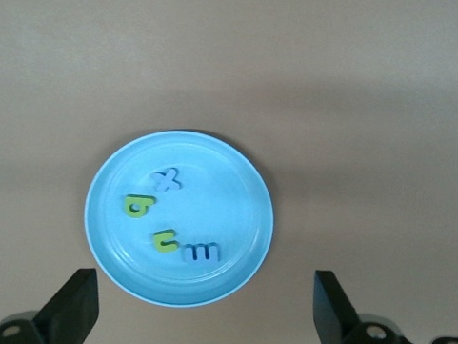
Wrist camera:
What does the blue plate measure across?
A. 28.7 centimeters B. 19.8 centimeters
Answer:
B.
